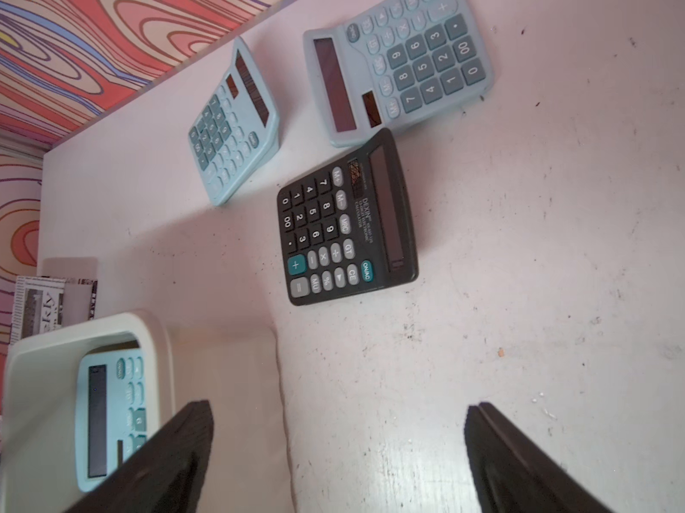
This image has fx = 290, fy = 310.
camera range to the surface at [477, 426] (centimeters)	8.2
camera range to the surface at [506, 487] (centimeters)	6.7
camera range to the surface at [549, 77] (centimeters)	22.4
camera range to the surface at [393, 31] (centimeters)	26.7
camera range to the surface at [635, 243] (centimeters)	19.3
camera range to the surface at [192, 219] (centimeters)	39.1
